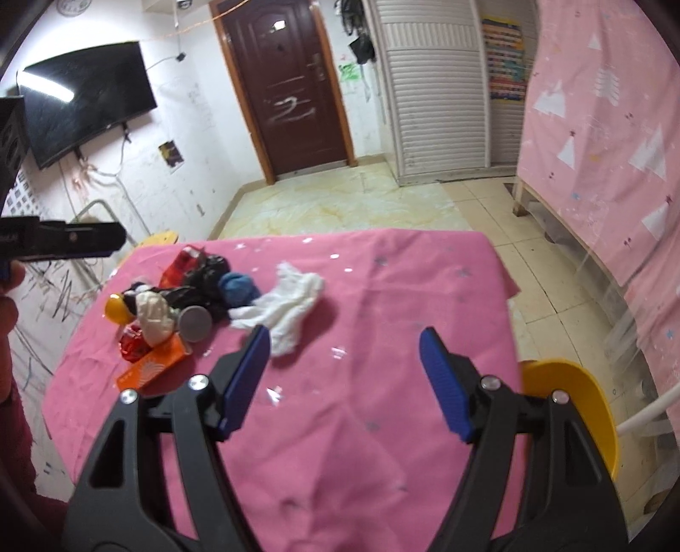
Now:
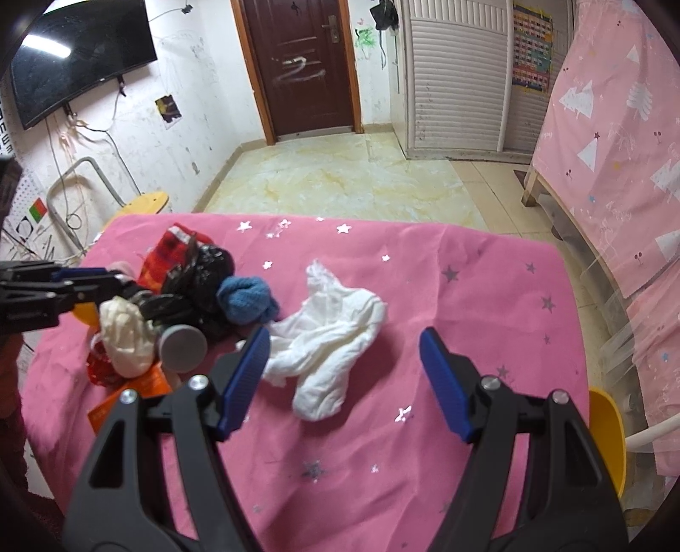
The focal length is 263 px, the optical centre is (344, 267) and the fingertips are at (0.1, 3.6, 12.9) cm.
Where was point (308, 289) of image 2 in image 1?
[278, 278]
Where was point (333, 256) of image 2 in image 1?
[299, 259]
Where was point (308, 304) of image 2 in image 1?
[276, 286]
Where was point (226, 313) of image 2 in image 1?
[224, 296]
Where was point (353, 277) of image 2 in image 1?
[311, 270]
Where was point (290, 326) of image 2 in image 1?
[264, 300]
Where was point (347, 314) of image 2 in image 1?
[300, 289]
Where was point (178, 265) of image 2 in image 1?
[192, 269]
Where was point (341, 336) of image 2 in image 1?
[294, 300]
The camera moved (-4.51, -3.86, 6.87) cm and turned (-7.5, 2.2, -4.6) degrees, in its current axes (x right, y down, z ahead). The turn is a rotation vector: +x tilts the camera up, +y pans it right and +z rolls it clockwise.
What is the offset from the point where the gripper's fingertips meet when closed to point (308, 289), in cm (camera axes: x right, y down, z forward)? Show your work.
Match in image 1: (278, 278)
Lens distortion: small
Without the rotation = (278, 278) rotated by (7.5, -2.2, 4.6) degrees = (268, 238)
Shift in y = 238 − 289 = -51 px
Pixels from centre = 238 − 267 = -29 px
Depth = (focal length × move down − pixels from centre × move ahead) / shift = (263 × (-3.86) − (-29) × 6.87) / (-51) = (-1015.18 − (-199.23)) / (-51) = -815.95 / (-51) = 16.0 cm
Right of the camera = (x − centre x) × depth / focal length = (308 − 344) × 16.0 / 263 = -2.2 cm
Down from the camera = (y − centre y) × depth / focal length = (289 − 267) × 16.0 / 263 = 1.3 cm
From the fingertips = (right, down, depth) − fingertips = (-2.2, 1.3, 16.0) − (0.1, 3.6, 12.9) = (-2.3, -2.3, 3.1) cm
Between the fingers? no
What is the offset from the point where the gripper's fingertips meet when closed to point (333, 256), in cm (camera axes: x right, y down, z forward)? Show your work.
Match in image 1: (299, 259)
Lens distortion: small
Without the rotation = (299, 259) rotated by (7.5, -2.2, 4.6) degrees = (290, 220)
Shift in x = 290 − 333 = -43 px
Pixels from centre = 290 − 344 = -54 px
Depth = (focal length × move right − pixels from centre × move ahead) / shift = (263 × (-4.51) − (-54) × 6.87) / (-43) = (-1186.13 − (-370.98)) / (-43) = -815.15 / (-43) = 19.0 cm
Right of the camera = (x − centre x) × depth / focal length = (333 − 344) × 19.0 / 263 = -0.8 cm
Down from the camera = (y − centre y) × depth / focal length = (256 − 267) × 19.0 / 263 = -0.8 cm
From the fingertips = (right, down, depth) − fingertips = (-0.8, -0.8, 19.0) − (0.1, 3.6, 12.9) = (-0.9, -4.4, 6.1) cm
Between the fingers? no
